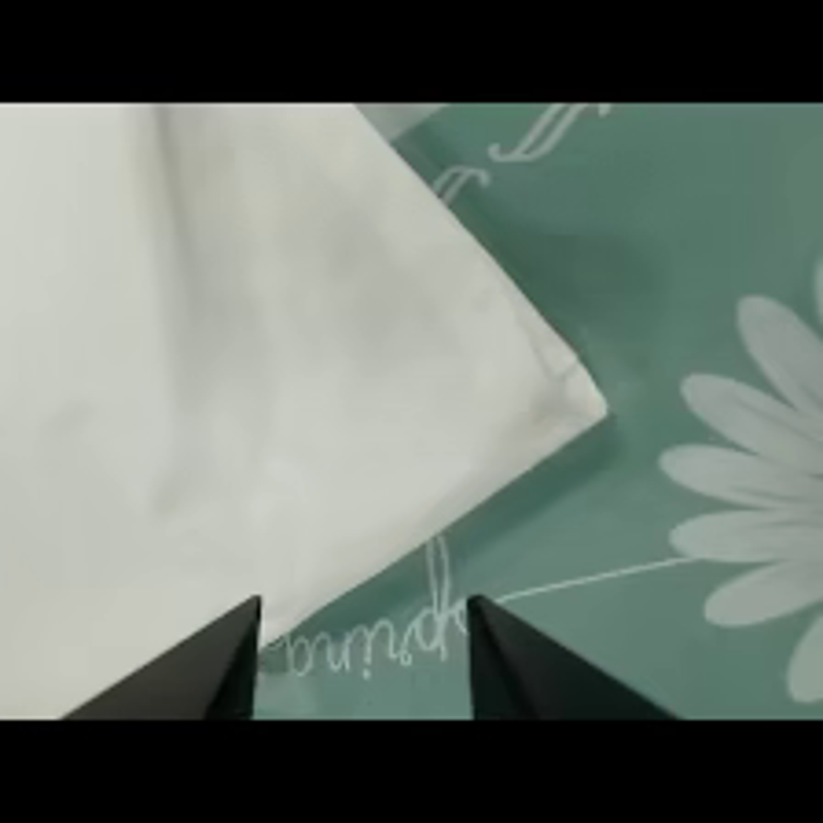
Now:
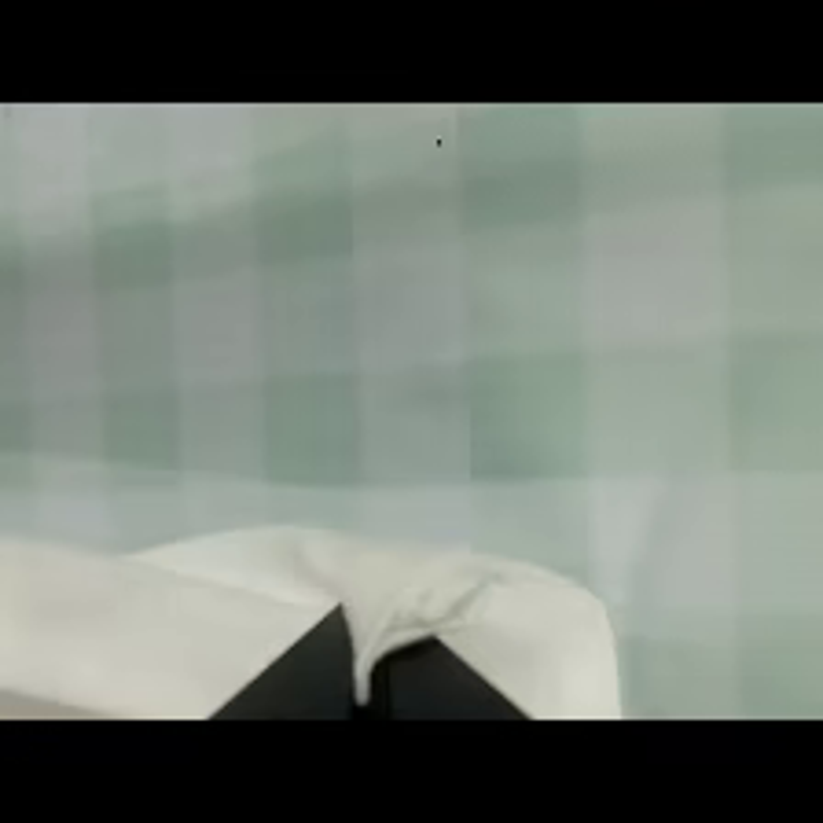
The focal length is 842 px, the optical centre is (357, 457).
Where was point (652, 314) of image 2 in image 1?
out of view
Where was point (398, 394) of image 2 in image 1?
out of view
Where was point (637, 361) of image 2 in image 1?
out of view
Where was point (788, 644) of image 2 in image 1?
out of view
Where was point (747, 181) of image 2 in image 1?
out of view
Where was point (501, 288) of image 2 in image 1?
out of view
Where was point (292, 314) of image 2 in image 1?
out of view
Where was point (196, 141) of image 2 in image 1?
out of view
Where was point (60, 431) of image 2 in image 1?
out of view
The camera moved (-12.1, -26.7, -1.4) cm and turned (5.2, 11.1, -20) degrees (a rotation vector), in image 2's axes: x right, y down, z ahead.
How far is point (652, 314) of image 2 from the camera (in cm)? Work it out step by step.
Match in image 1: out of view, so can't triangulate
Estimated depth ≈ 25.7 cm
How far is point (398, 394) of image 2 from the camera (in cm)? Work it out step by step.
Match in image 1: out of view, so can't triangulate
Estimated depth ≈ 29.3 cm
